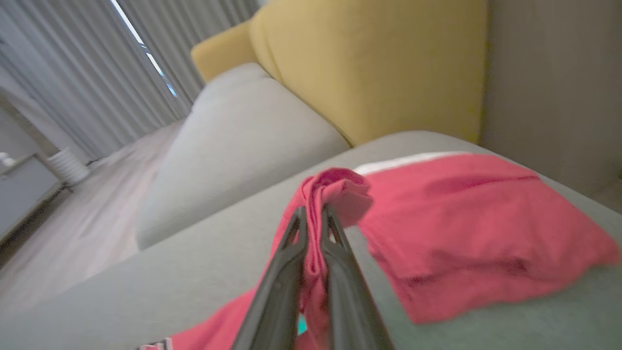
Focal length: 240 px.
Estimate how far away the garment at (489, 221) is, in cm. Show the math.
Actual size ≈ 15.7 cm
Edges: (370, 251), (568, 202)
Size in the image = √((568 − 370)² + (251 − 202)²) = 204 px
Depth = focal length × actual size ÷ size in the image = 240 × 15.7 ÷ 204 = 18.5 cm
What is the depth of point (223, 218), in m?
0.368
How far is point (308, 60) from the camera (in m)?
0.636
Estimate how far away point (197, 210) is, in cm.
51.4
